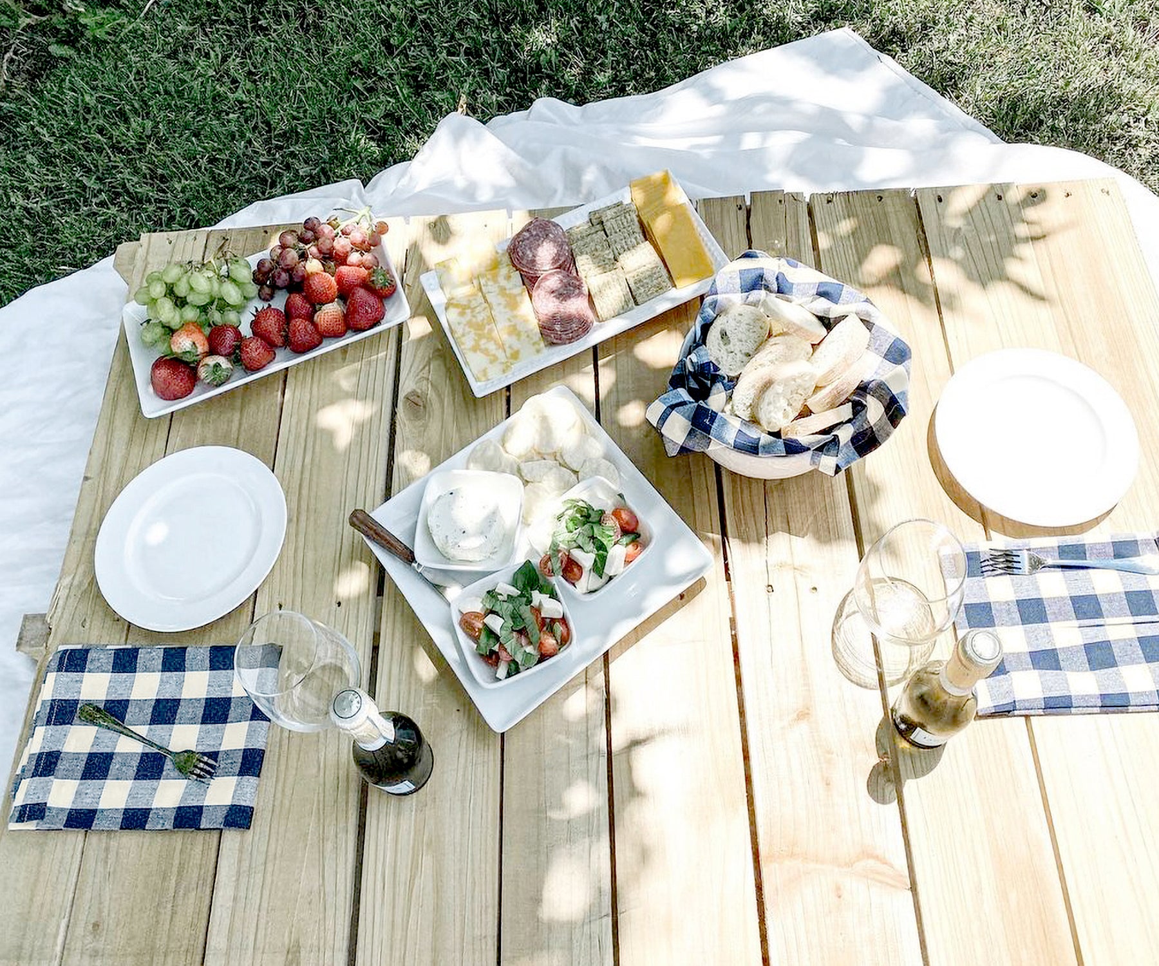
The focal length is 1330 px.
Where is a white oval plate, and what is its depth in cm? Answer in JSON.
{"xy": [1036, 437], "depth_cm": 140.7}
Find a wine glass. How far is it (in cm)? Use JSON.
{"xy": [899, 602], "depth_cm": 123.4}
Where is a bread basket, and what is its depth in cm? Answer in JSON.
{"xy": [712, 388], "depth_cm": 134.8}
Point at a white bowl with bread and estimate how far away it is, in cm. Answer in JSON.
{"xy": [787, 375], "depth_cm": 130.6}
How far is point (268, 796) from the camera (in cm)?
129.4
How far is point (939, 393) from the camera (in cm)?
146.2
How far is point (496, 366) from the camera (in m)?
1.487
